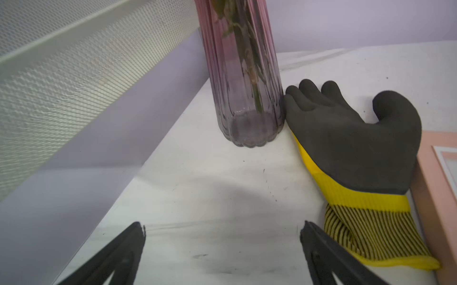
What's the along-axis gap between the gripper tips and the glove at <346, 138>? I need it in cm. 10.5 cm
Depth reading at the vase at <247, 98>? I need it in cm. 21.4 cm
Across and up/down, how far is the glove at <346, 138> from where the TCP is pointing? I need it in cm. Right by 14.0 cm; up by 0.6 cm
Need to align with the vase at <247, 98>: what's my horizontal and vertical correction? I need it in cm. Right by 2.9 cm; up by 3.7 cm
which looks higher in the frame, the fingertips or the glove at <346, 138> The glove at <346, 138>
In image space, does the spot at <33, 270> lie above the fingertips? No
